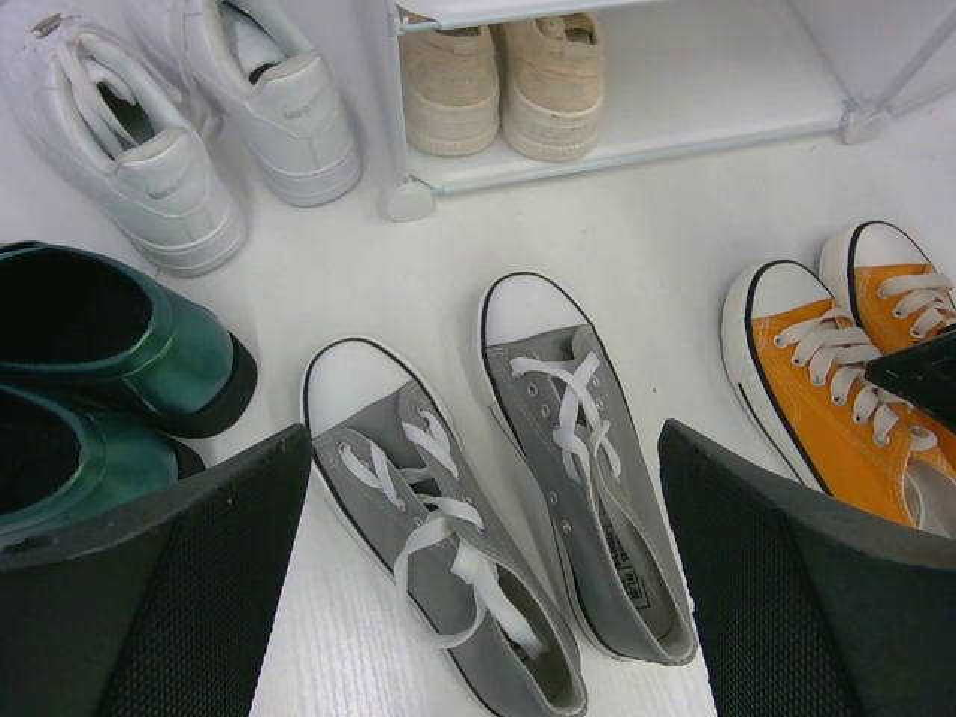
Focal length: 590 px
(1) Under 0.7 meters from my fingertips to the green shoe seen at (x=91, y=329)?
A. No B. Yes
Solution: B. Yes
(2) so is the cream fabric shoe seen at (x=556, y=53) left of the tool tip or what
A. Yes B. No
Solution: B. No
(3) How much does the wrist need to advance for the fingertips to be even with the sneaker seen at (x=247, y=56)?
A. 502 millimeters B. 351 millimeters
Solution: B. 351 millimeters
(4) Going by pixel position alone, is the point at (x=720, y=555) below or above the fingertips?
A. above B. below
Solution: B. below
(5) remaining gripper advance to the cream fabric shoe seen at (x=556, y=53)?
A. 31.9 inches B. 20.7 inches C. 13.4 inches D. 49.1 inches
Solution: C. 13.4 inches
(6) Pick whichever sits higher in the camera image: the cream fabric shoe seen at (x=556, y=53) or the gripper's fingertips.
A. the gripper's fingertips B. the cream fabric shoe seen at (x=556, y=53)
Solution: B. the cream fabric shoe seen at (x=556, y=53)
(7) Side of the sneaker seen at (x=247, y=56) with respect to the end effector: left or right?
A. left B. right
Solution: A. left
